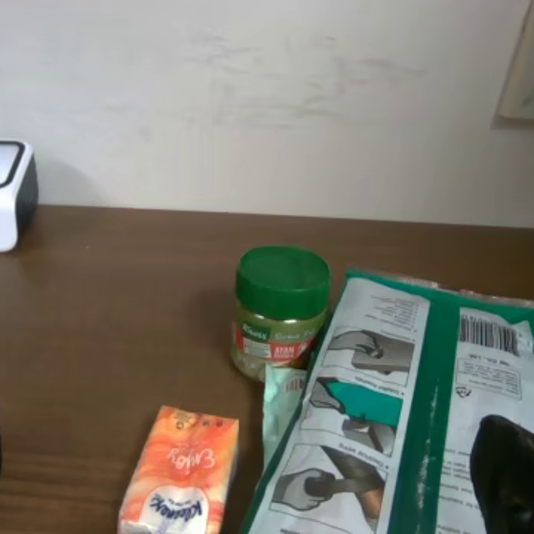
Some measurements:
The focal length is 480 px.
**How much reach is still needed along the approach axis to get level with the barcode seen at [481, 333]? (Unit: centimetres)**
Approx. 19.9 centimetres

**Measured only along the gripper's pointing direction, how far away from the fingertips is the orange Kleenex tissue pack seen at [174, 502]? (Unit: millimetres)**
Approx. 97 millimetres

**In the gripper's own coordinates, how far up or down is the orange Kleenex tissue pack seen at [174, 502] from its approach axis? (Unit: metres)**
0.136 metres down

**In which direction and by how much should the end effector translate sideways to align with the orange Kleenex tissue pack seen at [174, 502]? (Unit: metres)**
0.025 metres left

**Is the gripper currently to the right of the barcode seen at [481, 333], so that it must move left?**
No

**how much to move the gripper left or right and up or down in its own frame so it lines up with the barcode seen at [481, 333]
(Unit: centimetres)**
16.9 centimetres right; 10.1 centimetres down

